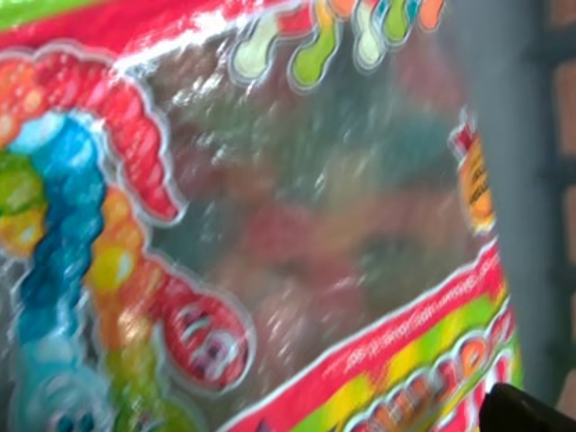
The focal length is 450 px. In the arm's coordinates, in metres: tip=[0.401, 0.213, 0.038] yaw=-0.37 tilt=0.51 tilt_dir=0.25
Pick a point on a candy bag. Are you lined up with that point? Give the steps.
Candy bag: pixel (155, 215)
Where the gripper would land: (255, 409)
Gap right in the image ≈ -0.021 m
Gap up in the image ≈ 0.042 m
Image right, in the arm's axes = (cos(yaw), sin(yaw)) = (cos(-0.37), sin(-0.37)) = (0.932, -0.362)
Image up, in the arm's axes = (-sin(yaw), cos(yaw)) = (0.362, 0.932)
Move = gap right × image right + gap up × image up = -0.021 × (0.932, -0.362) + 0.042 × (0.362, 0.932) = (-0.004, 0.047) m
New position = tip + move = (0.401, 0.213) + (-0.004, 0.047) = (0.397, 0.260) m
Distance to move = √((-0.004)² + 0.047²) = 0.047 m
Lined up (within 0.02 m)? 0.047 ≥ 0.02, so no
